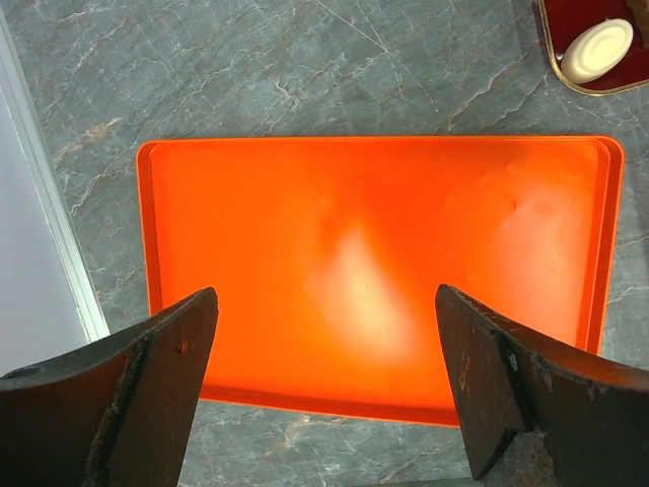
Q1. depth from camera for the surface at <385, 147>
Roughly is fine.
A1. Its depth is about 11 inches.

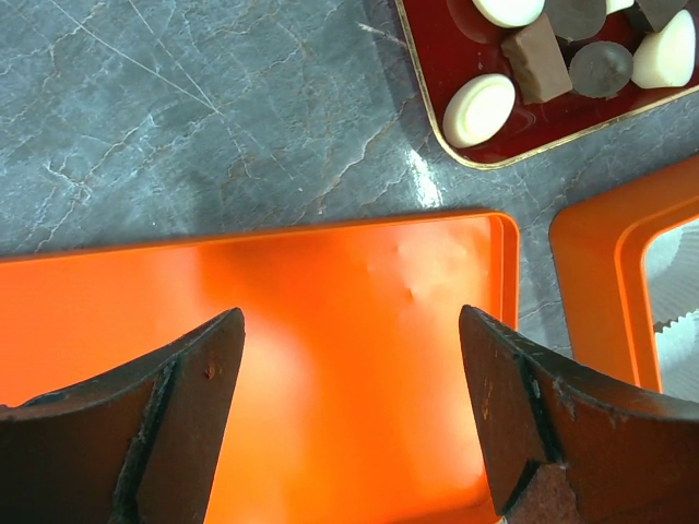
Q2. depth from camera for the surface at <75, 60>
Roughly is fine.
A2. Its depth is about 7 inches.

